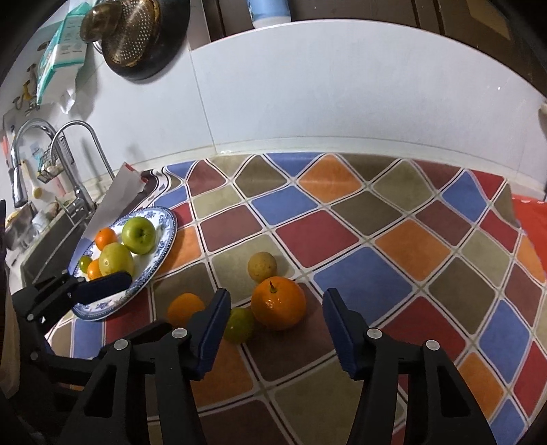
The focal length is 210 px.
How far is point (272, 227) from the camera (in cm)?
24.6
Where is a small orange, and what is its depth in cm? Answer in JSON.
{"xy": [185, 308], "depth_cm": 15.2}
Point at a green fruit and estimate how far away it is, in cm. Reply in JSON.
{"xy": [239, 323], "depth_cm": 13.8}
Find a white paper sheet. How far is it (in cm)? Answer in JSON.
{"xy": [119, 195], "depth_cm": 35.4}
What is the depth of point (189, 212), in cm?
30.4
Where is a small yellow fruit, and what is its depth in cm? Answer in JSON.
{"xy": [262, 266], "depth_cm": 17.8}
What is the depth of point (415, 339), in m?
0.12
